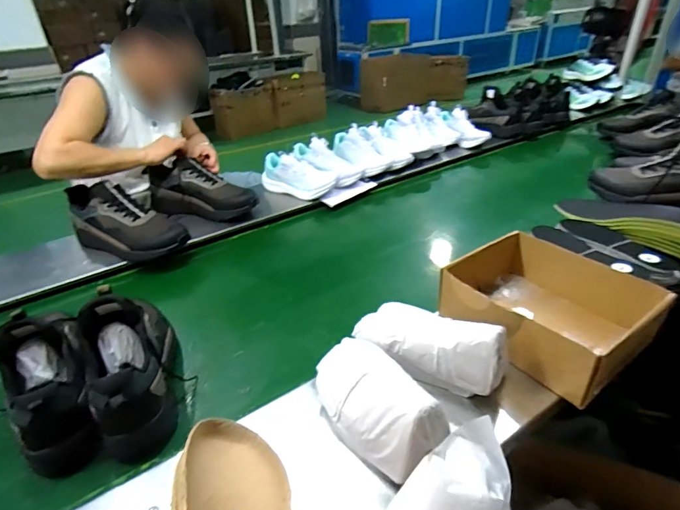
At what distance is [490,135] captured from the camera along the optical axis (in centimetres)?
143.4

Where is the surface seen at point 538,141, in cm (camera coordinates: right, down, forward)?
(76.1, -43.6, 157.3)

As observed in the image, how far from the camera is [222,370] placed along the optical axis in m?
0.692

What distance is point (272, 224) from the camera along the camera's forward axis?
1.129 meters

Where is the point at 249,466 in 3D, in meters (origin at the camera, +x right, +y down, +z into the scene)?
(-0.108, 0.253, 0.486)

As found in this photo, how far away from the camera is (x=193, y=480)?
0.455 m

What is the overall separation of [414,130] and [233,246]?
0.770 m

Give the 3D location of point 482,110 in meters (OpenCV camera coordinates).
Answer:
(0.540, -0.545, 1.549)

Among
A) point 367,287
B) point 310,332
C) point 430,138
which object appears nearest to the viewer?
point 310,332

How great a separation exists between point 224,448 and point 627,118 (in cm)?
166.3

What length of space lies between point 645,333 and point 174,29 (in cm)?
118.7

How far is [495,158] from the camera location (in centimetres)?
144.6

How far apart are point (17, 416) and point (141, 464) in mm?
163

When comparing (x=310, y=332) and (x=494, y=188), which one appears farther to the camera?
(x=494, y=188)

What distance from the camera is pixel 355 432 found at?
0.511 metres

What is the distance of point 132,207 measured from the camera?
3.057 feet

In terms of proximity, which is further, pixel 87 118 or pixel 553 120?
pixel 553 120

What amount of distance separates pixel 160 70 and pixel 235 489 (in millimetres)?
1036

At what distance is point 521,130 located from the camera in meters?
1.510

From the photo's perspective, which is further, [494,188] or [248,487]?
[494,188]

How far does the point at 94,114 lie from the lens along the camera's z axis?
94.8 centimetres

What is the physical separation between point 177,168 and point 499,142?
3.638ft

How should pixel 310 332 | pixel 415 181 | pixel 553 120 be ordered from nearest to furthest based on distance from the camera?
pixel 310 332 < pixel 415 181 < pixel 553 120
